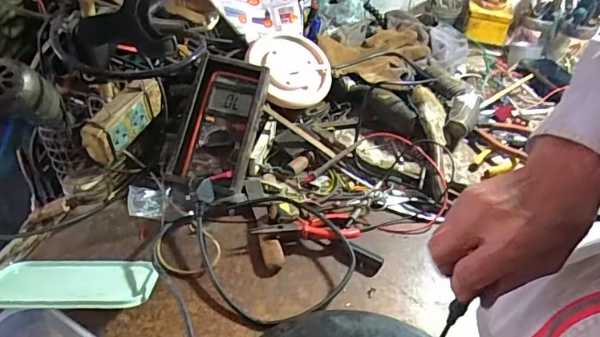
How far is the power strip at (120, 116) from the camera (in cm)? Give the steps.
Edges: (87, 153), (158, 83)
Actual size ≈ 13.6 cm
Size in the image = √((158 - 87)² + (153 - 83)²) = 100 px
Focal length ≈ 470 px
Distance from the camera = focal length · actual size / size in the image = 470 · 13.6 / 100 = 63.9 cm
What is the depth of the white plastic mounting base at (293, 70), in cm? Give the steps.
Edges: (245, 60), (329, 61)
Actual size ≈ 14.8 cm
Size in the image = √((329 - 245)² + (61 - 60)²) = 84 px
Distance from the camera = focal length · actual size / size in the image = 470 · 14.8 / 84 = 82.8 cm
